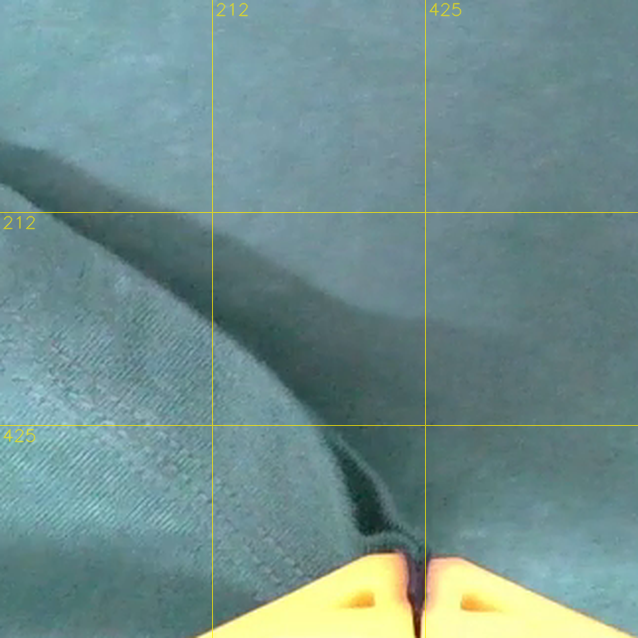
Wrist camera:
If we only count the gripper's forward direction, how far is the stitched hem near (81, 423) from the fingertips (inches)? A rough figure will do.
About 1 inch, forward only.

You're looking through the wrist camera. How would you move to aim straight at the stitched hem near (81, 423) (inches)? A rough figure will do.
Just 2 inches left and 0 inches up.

